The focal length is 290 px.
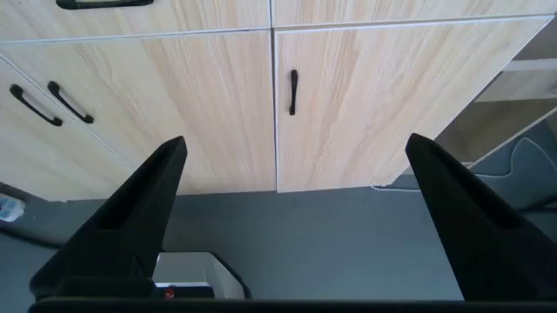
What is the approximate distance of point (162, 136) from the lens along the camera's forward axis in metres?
0.709

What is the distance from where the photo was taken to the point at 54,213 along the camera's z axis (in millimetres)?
1067

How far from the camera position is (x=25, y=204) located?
1093 millimetres

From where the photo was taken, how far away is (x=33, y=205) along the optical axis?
1087 mm

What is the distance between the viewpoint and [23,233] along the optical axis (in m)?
1.041

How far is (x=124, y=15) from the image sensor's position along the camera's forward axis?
40.2 cm

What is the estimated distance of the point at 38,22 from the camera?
40.4 cm

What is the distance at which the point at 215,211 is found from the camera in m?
1.088
